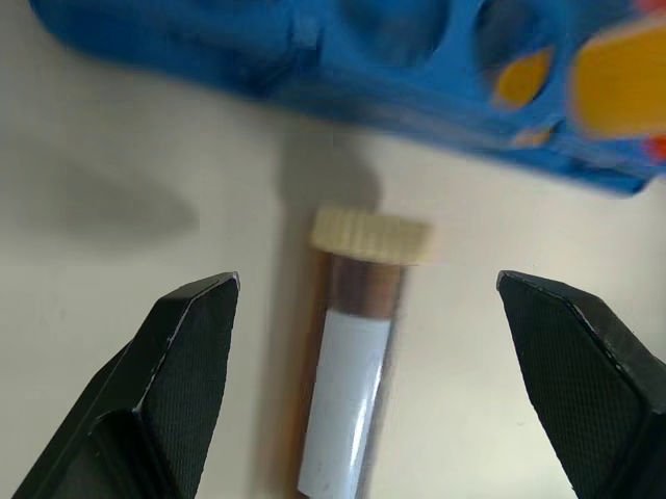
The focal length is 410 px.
The tube at (355, 365) lies at roughly 12.1 cm from the camera.
The distance between the lens and pixel (175, 121) is 11.0 cm.
Pixel (539, 85) sits 11.0 cm from the camera.
Going straight from pixel (79, 211) to the tube at (355, 365) covers 8.6 cm.
Looking through the camera, pixel (79, 211) is about 10.4 cm away.
The image puts pixel (139, 189) at a depth of 10.9 cm.
From where the picture was taken, pixel (219, 137) is about 11.6 cm away.
Between pixel (212, 76) and pixel (219, 137), the distance is 1.6 cm.
